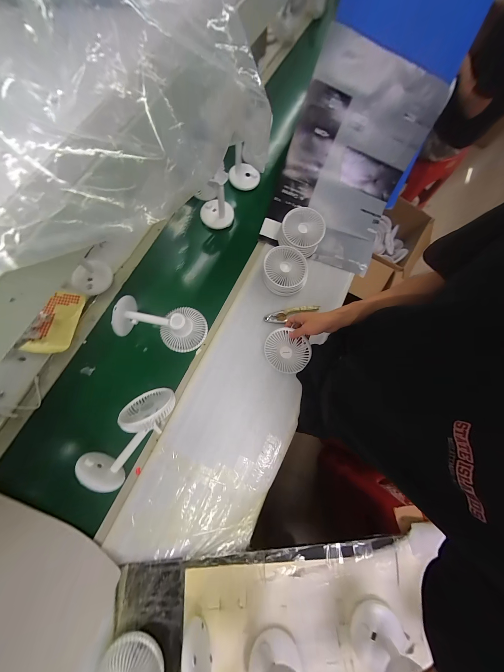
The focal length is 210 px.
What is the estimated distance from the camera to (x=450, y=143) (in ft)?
3.780

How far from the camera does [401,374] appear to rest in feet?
1.474

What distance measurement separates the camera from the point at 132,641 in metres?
0.447

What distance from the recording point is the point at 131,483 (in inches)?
21.33

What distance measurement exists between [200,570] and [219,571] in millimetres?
45

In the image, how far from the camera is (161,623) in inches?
18.83

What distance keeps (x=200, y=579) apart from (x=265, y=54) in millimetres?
1797

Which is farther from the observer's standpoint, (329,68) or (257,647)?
(329,68)

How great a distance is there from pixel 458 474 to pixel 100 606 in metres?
0.816

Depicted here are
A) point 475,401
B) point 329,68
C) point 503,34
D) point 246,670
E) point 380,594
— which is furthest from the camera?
point 503,34

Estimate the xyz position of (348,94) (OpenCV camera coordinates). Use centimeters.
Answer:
(27.6, -69.6, 61.3)

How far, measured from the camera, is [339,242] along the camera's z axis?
0.743 meters

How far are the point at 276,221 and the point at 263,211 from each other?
2.98 inches

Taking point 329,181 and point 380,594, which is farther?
point 329,181

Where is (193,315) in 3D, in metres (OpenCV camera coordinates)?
(-0.172, -0.061, 0.624)

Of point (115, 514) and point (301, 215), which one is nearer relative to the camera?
point (115, 514)

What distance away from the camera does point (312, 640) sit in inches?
18.33

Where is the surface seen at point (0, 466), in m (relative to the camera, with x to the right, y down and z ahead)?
(-0.621, 0.323, 0.528)

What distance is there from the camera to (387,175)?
0.725 metres

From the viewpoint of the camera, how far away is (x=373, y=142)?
67.7cm

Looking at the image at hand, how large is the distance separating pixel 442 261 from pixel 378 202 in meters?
0.503

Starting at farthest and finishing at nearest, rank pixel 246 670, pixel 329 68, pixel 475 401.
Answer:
pixel 329 68, pixel 246 670, pixel 475 401

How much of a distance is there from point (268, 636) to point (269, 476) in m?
0.296
